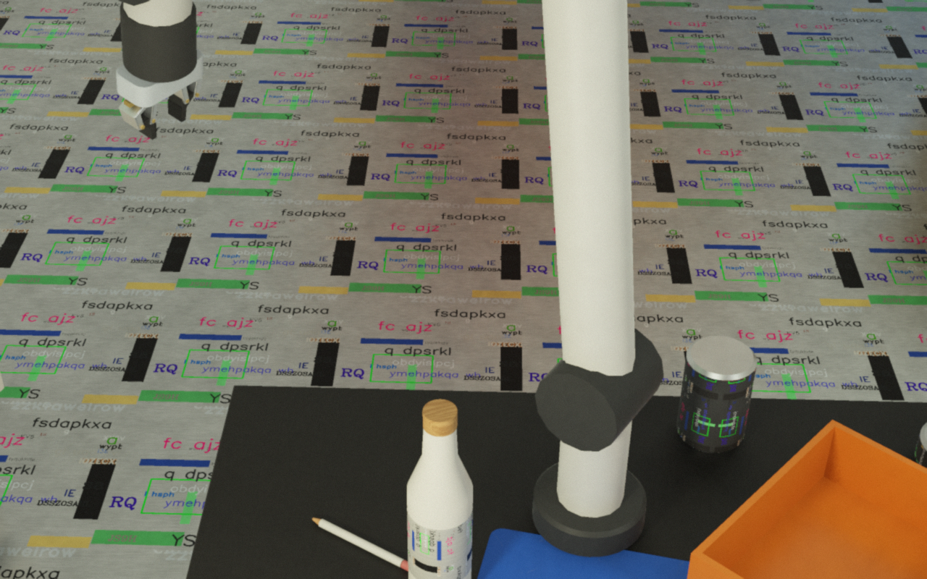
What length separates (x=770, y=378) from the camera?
8.275ft

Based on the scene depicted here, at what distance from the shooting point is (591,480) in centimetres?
132.0

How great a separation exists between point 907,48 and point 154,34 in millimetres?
2759

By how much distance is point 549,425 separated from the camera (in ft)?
4.22

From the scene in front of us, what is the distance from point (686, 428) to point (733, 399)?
0.07 metres

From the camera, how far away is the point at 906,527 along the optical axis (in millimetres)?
1386

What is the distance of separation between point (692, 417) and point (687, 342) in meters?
1.16

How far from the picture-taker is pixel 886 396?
2.48 m

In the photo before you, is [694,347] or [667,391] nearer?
[694,347]

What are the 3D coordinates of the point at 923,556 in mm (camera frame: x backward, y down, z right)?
(-1355, 265, 456)

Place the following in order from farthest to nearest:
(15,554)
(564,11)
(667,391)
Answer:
(667,391) → (15,554) → (564,11)

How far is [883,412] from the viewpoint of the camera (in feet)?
5.04

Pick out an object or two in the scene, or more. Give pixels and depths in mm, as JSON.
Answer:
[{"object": "bottle", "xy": [439, 501], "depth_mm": 1210}]

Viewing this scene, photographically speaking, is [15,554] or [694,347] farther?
[15,554]

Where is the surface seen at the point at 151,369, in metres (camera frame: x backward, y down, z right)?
(-2.523, 0.148, -0.576)

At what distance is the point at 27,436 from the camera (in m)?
2.37

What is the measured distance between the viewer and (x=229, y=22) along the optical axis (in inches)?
146.31

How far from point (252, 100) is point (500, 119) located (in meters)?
0.61
